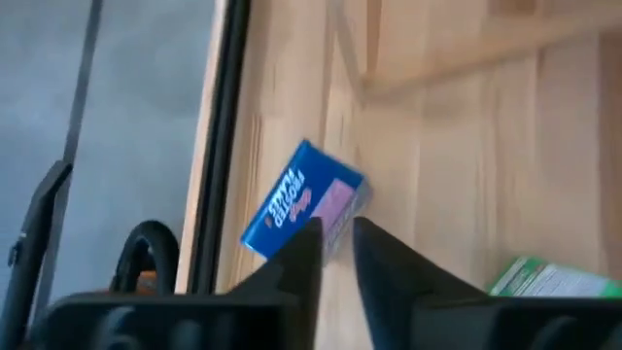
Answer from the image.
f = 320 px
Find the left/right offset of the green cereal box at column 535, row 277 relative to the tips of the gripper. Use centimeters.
13.6 centimeters right
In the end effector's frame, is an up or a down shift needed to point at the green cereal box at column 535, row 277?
down
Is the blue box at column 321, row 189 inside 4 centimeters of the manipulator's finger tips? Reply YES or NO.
NO
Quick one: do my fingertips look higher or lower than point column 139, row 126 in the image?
lower
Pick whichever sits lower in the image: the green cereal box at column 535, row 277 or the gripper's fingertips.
the green cereal box at column 535, row 277
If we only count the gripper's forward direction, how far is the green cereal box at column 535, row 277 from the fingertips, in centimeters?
7.4 centimeters
